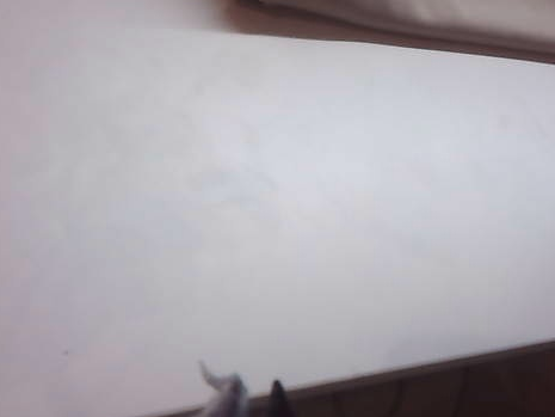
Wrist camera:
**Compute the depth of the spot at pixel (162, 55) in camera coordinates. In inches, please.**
10.4 in

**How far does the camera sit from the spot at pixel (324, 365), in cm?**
21.4 cm

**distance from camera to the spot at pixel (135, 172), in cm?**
22.9 cm

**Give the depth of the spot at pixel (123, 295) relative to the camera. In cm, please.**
20.4 cm

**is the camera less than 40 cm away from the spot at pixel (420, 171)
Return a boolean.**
True

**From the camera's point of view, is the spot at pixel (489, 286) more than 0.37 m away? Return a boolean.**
False

